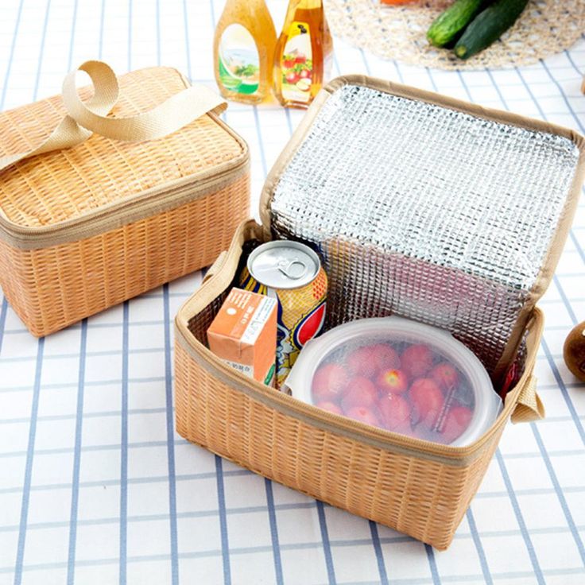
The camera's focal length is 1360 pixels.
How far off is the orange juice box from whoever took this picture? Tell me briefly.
Around 93.2 centimetres.
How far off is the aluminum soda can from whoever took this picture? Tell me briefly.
Around 98.1 centimetres.
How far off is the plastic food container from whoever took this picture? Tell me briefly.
Around 99.3 centimetres.
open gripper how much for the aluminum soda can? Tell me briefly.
Looks like 6.2 centimetres.
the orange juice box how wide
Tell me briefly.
My estimate is 4.8 centimetres.
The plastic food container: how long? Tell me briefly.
15.1 centimetres, roughly.
